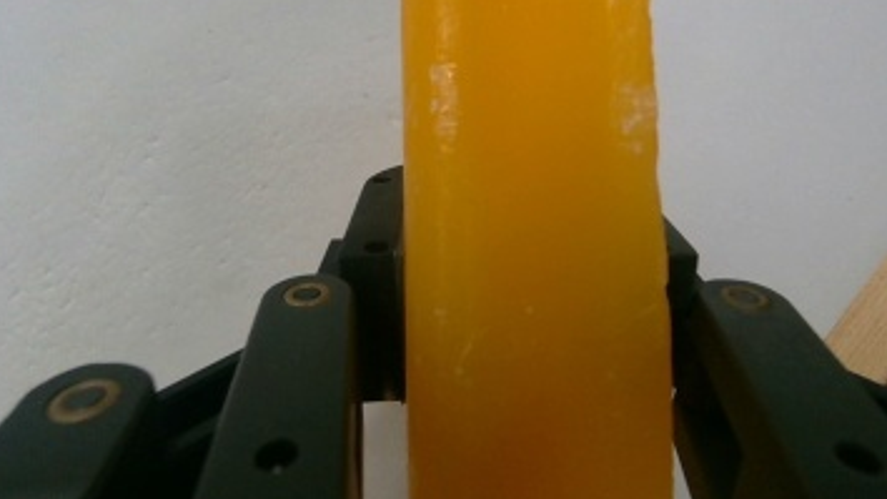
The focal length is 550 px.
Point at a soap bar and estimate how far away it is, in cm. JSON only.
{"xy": [542, 379], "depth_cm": 7.2}
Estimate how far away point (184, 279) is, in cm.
13.4
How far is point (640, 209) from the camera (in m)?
0.073
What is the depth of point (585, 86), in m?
0.072
